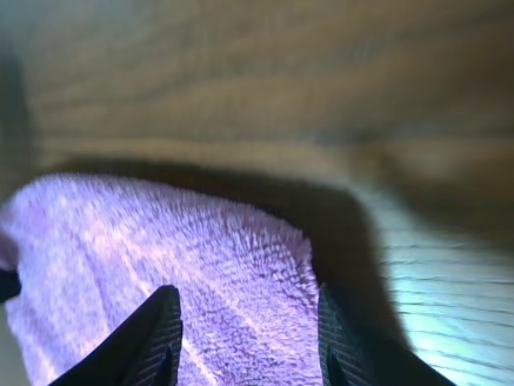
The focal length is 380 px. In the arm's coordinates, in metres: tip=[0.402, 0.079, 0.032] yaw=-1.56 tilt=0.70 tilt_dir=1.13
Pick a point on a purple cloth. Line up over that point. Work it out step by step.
Purple cloth: at (102, 237)
Where the gripper would land: (305, 272)
Error right in the image ≈ -0.115 m
Error up in the image ≈ -0.012 m (measured in the arm's xy plane; from this camera angle, the point appears above the landing spot)
Image right, in the arm's axes = (cos(yaw), sin(yaw)) = (cos(-1.56), sin(-1.56)) = (0.011, -1.000)
Image up, in the arm's axes = (-sin(yaw), cos(yaw)) = (1.000, 0.011)
Move = error right × image right + error up × image up = -0.115 × (0.011, -1.000) + (-0.012) × (1.000, 0.011) = (-0.013, 0.115) m
Goal = tip + move = (0.402, 0.079) + (-0.013, 0.115) = (0.389, 0.194) m
Distance to move = √((-0.013)² + 0.115²) = 0.116 m
Lined up already (within 0.02 m)? 0.116 ≥ 0.02, so no
